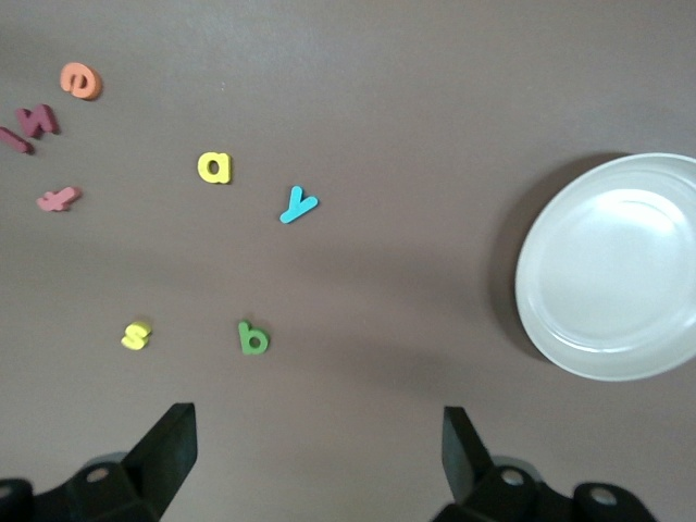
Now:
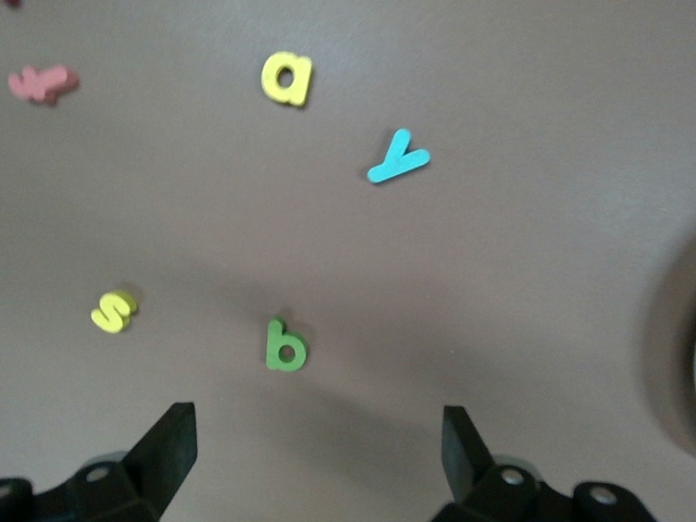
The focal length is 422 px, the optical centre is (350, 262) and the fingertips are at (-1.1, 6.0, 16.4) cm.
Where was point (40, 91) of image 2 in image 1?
[59, 205]
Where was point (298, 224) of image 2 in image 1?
[243, 257]
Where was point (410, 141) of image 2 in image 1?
[303, 193]
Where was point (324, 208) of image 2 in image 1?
[257, 244]
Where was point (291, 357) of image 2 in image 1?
[258, 344]
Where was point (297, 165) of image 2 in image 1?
[234, 220]
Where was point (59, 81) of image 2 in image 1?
[69, 197]
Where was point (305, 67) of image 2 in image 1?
[224, 159]
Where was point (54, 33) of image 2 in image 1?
[60, 166]
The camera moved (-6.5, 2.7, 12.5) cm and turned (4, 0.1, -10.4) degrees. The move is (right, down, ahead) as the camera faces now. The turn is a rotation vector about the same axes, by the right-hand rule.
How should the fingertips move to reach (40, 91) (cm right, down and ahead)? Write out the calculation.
Match in image 1: (59, 205)
Lens distortion: small
Corrected for the turn = (59, 205) rotated by (-4, -0.1, 10.4) degrees = (73, 184)
Shift in y = 184 - 91 = 93 px
Pixels from centre = 184 - 262 = -78 px
Depth = (focal length * move down - pixels from centre * move ahead) / shift = (422 * 2.7 - (-78) * 12.5) / 93 = (1139.4 - (-975)) / 93 = 2114.4 / 93 = 22.7 cm
Right of the camera ~ -16.9 cm
Down from the camera ~ -9.3 cm
Offset = (right, down, depth) - fingertips = (-16.9, -9.3, 22.7) - (-1.1, 6.0, 16.4) = (-15.8, -15.3, 6.3) cm
If I closed now, would that point be between the fingertips? no
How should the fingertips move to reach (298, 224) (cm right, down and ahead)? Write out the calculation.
Match in image 1: (243, 257)
Lens distortion: small
Corrected for the turn = (243, 257) rotated by (-4, -0.1, 10.4) degrees = (242, 267)
Shift in x = 242 - 298 = -56 px
Pixels from centre = 242 - 350 = -108 px
Depth = (focal length * move right - pixels from centre * move ahead) / shift = (422 * (-6.5) - (-108) * 12.5) / (-56) = (-2743 - (-1350)) / (-56) = -1393 / (-56) = 24.9 cm
Right of the camera = (x - centre x) * depth / focal length = (298 - 350) * 24.9 / 422 = -3.1 cm
Down from the camera = (y - centre y) * depth / focal length = (224 - 262) * 24.9 / 422 = -2.2 cm
Offset = (right, down, depth) - fingertips = (-3.1, -2.2, 24.9) - (-1.1, 6.0, 16.4) = (-2.0, -8.2, 8.5) cm
If I closed now, would that point be between the fingertips? no
